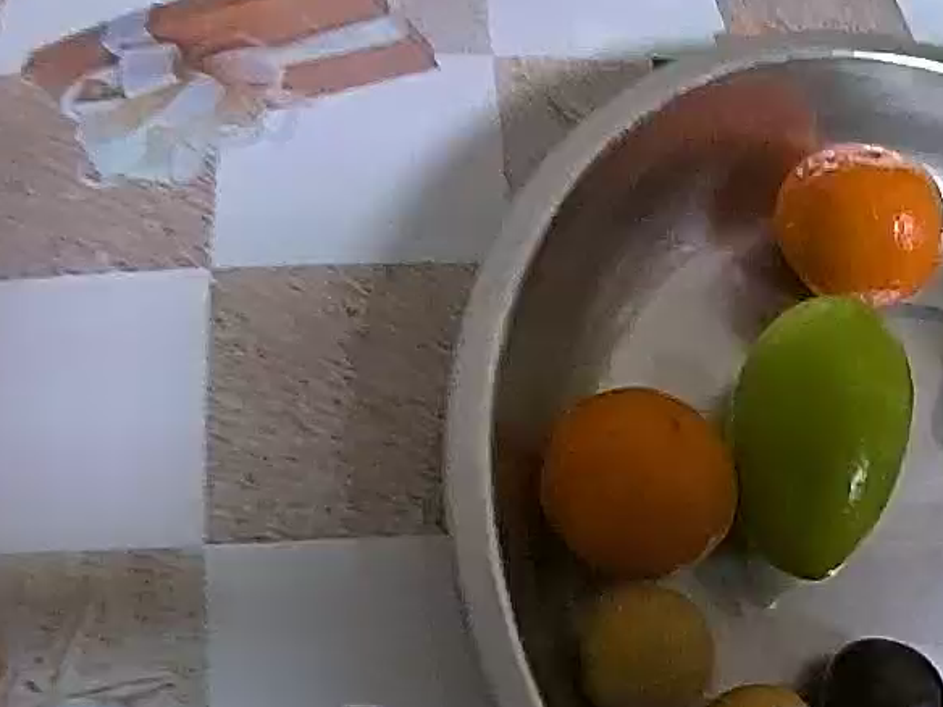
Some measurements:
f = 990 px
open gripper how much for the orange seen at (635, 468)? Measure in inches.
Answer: 1.4 inches
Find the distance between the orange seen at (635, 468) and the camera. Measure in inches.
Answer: 6.8 inches
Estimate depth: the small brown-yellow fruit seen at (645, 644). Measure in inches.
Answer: 6.7 inches
